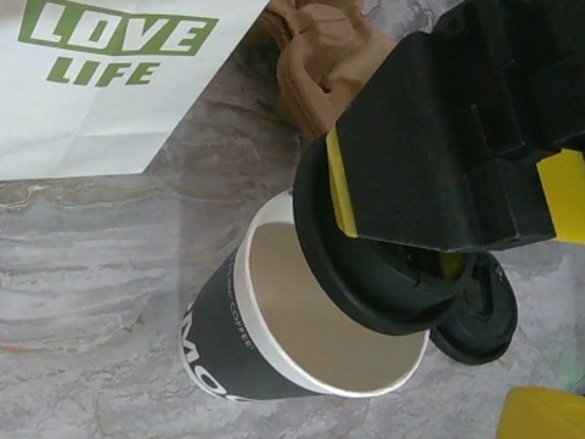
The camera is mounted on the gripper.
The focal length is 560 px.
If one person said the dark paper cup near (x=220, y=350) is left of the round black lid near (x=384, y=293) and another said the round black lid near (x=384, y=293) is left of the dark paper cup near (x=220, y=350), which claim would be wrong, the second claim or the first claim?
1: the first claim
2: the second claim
2
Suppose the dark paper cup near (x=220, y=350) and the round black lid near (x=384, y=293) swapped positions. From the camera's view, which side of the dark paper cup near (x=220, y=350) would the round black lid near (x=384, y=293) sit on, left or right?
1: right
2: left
2
